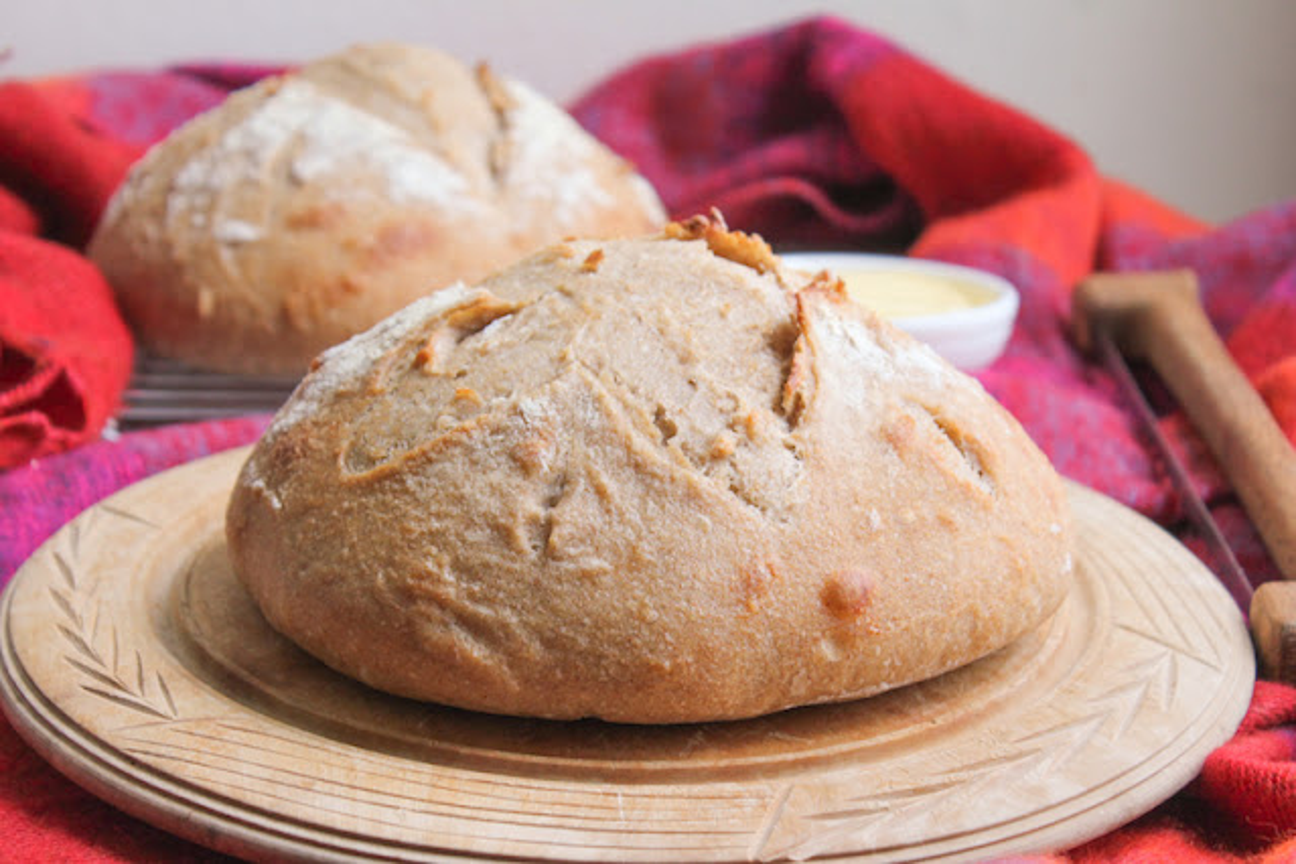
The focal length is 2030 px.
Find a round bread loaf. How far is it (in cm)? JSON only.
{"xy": [648, 493], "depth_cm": 44.7}
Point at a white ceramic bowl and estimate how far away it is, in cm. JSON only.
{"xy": [929, 301], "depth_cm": 71.4}
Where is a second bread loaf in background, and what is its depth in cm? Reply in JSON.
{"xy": [349, 205], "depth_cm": 68.1}
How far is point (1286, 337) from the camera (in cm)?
69.1
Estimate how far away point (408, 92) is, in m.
0.726
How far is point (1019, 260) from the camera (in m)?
0.774
